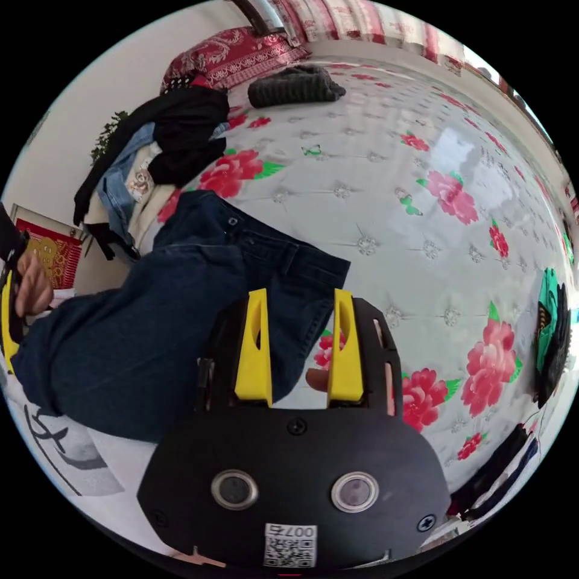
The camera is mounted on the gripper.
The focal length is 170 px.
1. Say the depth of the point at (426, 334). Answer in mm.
~226 millimetres
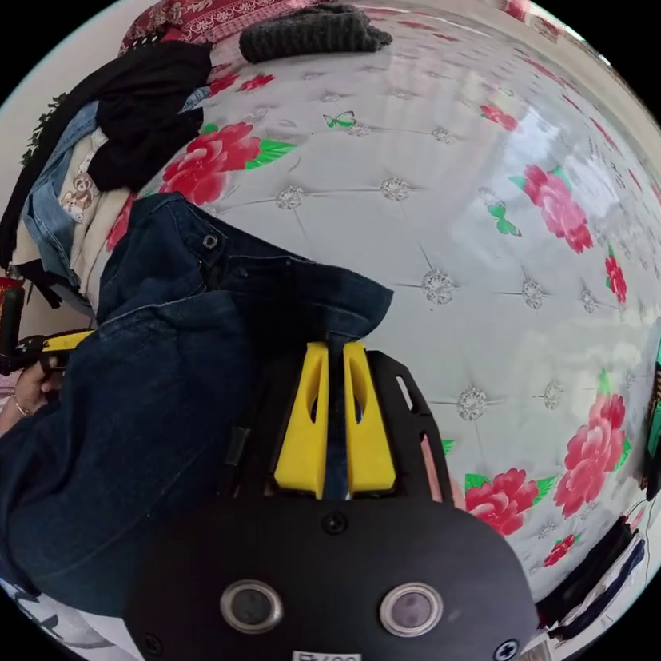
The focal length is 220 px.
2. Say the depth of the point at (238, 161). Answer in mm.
~272 millimetres
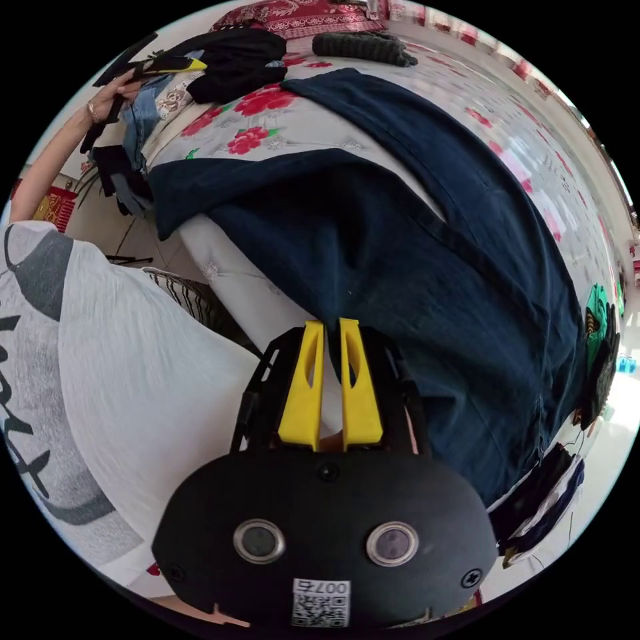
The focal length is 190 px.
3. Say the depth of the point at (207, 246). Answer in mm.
~252 millimetres
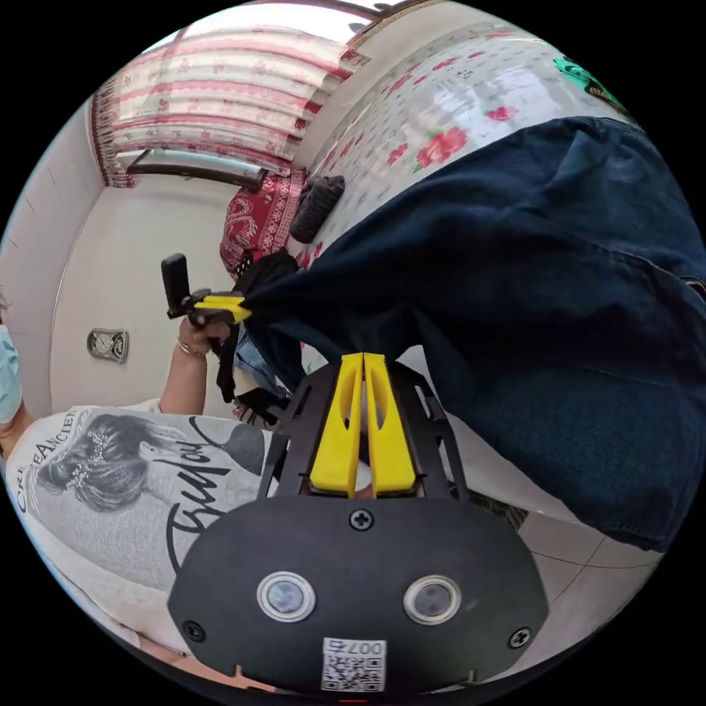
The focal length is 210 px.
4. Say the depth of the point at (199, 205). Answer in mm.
~1487 millimetres
